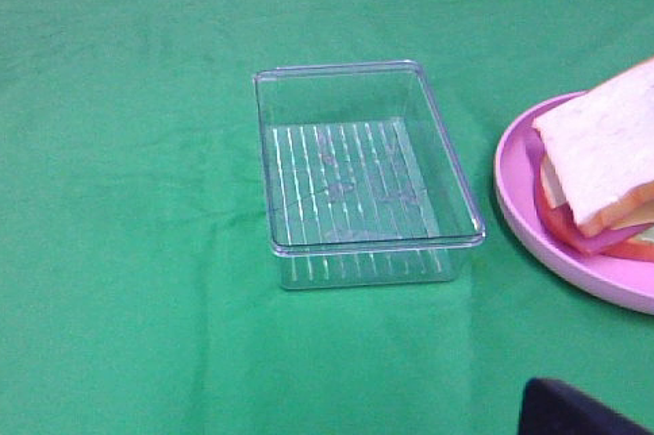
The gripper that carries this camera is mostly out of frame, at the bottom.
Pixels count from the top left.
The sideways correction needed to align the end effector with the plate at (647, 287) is 0.262 m to the right.
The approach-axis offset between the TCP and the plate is 0.297 m.
